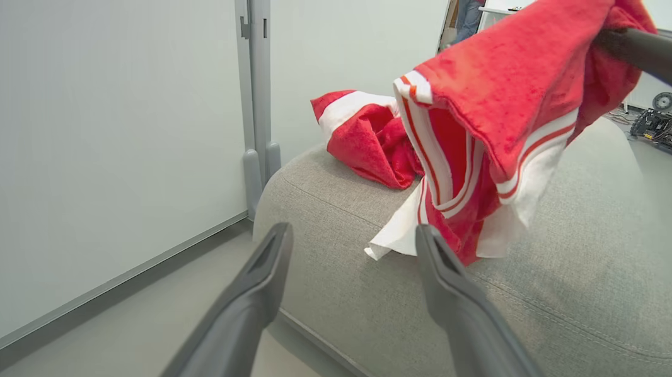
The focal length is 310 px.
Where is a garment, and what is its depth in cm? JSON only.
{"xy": [505, 96], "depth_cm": 14.9}
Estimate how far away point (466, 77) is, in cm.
15.0
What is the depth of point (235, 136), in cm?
65.6
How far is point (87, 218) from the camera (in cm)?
47.3
